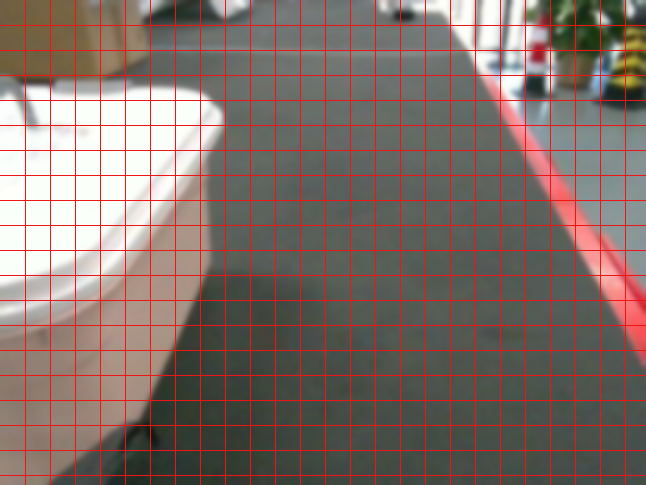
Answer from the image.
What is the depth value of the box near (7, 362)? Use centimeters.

28.2 cm.

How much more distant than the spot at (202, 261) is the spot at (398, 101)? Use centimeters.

60.3 cm.

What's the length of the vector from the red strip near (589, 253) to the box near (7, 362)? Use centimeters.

54.3 cm.

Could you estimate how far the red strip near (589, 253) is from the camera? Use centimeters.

63.4 cm.

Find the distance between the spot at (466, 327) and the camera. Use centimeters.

50.9 cm.

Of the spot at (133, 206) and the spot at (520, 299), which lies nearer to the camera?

The spot at (133, 206).

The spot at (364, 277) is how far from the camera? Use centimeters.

58.8 cm.

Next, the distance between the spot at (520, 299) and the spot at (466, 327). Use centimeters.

7.1 cm.

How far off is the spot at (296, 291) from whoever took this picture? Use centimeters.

56.3 cm.

